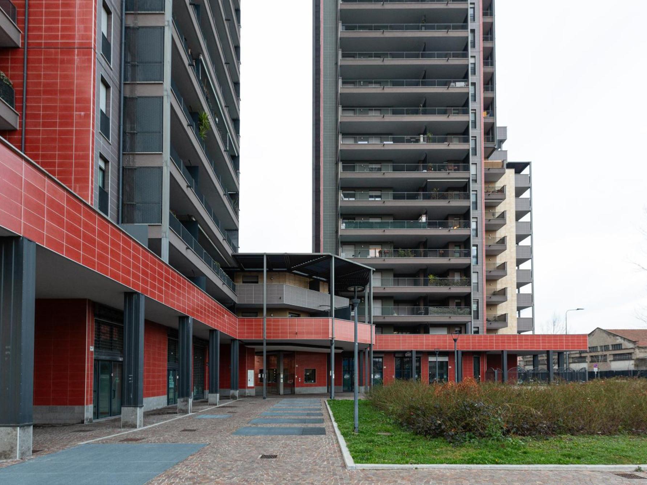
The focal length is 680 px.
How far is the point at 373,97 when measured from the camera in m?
67.5

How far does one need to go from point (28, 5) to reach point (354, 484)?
19.9m

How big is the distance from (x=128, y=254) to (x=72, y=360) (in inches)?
191

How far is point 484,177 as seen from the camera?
2844 inches

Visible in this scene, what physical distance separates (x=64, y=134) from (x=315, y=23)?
202 ft

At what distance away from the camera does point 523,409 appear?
16847mm

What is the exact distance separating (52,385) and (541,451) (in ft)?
51.5

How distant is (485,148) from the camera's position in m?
72.8

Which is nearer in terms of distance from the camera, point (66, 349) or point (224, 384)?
point (66, 349)

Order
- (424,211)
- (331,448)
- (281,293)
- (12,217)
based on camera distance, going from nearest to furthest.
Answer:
1. (12,217)
2. (331,448)
3. (281,293)
4. (424,211)

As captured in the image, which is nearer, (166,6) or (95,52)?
(95,52)

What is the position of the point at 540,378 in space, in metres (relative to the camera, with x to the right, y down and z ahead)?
(17.77, 11.18, 55.71)

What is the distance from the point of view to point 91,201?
22.8 m

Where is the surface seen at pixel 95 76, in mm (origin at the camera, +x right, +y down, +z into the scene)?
(-7886, -5732, 23392)

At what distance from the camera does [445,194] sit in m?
66.2

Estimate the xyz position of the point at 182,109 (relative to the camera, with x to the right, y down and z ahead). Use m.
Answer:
(-6.54, -6.18, 31.48)

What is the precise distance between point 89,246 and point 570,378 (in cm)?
4884

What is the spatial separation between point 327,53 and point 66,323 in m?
57.1

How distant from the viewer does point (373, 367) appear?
62424mm

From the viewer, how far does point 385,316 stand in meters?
63.6

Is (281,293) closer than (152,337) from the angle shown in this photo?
No

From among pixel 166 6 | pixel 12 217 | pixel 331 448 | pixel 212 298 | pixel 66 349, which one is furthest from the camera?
pixel 212 298

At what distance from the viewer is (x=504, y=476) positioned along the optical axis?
11594 millimetres
